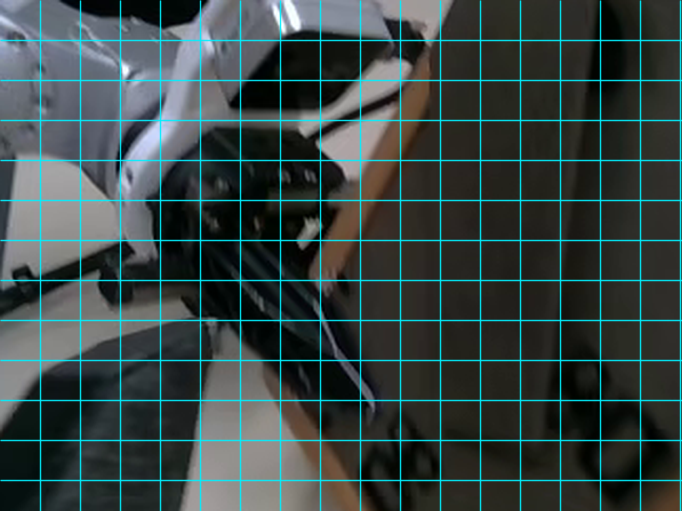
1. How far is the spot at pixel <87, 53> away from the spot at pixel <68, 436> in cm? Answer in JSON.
{"value_cm": 26}
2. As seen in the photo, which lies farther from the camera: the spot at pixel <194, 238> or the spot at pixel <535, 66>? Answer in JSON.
{"value": "spot at pixel <194, 238>"}
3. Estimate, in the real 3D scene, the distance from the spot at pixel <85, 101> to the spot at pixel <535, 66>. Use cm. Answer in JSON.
{"value_cm": 19}
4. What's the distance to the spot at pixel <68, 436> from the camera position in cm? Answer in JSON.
{"value_cm": 7}
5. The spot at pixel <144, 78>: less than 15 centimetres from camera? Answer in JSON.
{"value": false}
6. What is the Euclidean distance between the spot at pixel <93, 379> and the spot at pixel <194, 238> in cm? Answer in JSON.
{"value_cm": 18}
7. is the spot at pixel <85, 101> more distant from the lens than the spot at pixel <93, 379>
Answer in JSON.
{"value": true}
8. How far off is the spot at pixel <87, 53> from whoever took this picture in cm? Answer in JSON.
{"value_cm": 31}
